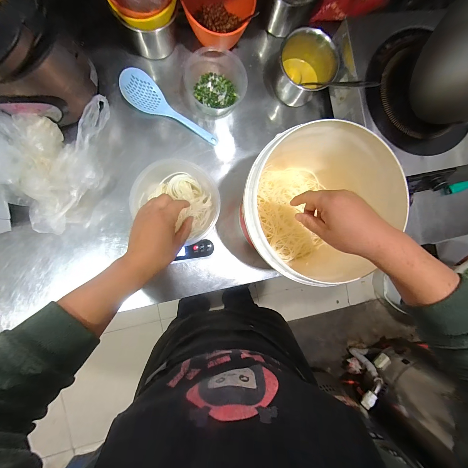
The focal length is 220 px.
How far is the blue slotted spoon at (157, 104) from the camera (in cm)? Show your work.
Edges: (129, 67), (214, 145)
Actual size parallel to the image plane ≈ 27.8 cm
Apparent size = √((214 - 129)² + (145 - 67)²) = 115 px
Distance from the camera = focal length · actual size / apparent size = 220 · 27.8 / 115 = 53.2 cm
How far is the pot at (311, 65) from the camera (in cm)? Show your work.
Edges: (302, 27), (302, 105)
Actual size parallel to the image plane ≈ 19.3 cm
Apparent size = 105 - 27 = 78 px
Distance from the camera = focal length · actual size / apparent size = 220 · 19.3 / 78 = 54.4 cm
